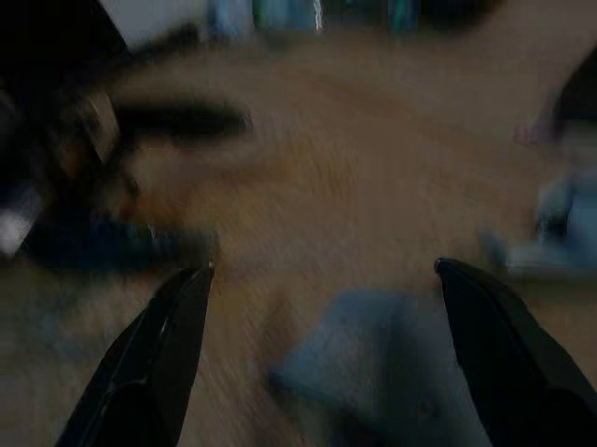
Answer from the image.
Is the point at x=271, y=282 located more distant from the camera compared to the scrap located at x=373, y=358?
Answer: Yes
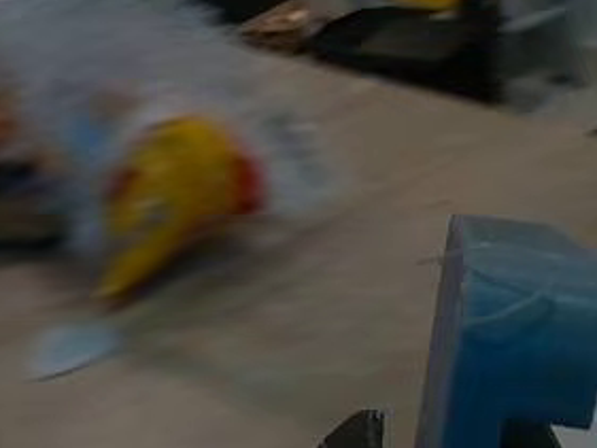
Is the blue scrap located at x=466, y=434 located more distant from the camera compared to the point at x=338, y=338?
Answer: No
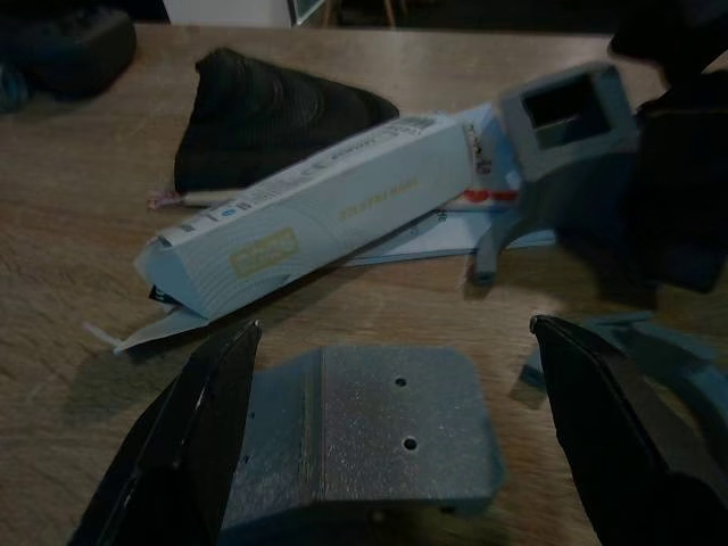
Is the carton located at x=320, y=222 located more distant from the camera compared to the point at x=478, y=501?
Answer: Yes
